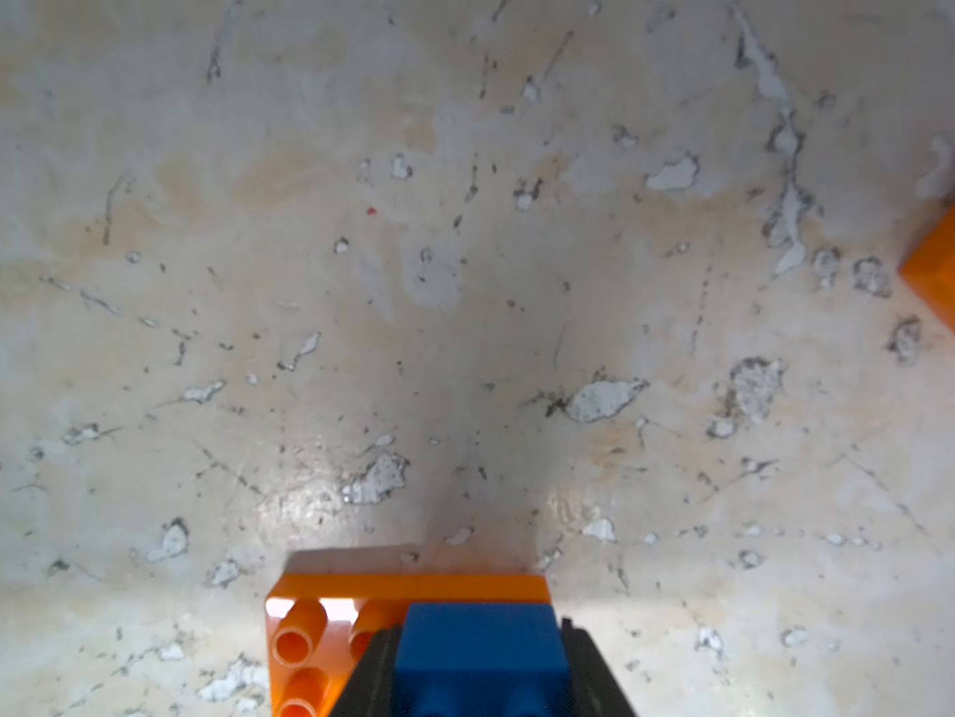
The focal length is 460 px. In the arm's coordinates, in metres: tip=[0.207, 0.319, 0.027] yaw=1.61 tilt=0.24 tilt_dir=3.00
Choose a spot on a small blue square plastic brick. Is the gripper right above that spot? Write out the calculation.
Small blue square plastic brick: pixel (480, 666)
Going straight down, the gripper lands at: (465, 657)
Gap right in the image: about 0.002 m
Gap up in the image: about 0.013 m
Image right, in the arm's axes = (cos(yaw), sin(yaw)) = (cos(1.61), sin(1.61)) = (-0.039, 0.999)
Image up, in the arm's axes = (-sin(yaw), cos(yaw)) = (-0.999, -0.039)
Move = gap right * image right + gap up * image up = 0.002 * (-0.039, 0.999) + 0.013 * (-0.999, -0.039) = (-0.013, 0.001) m
New position = tip + move = (0.207, 0.319) + (-0.013, 0.001) = (0.194, 0.320) m
Length of the move = sqrt((-0.013)^2 + 0.001^2) = 0.013 m
Lined up (within 0.02 m)? 0.013 < 0.02, so yes
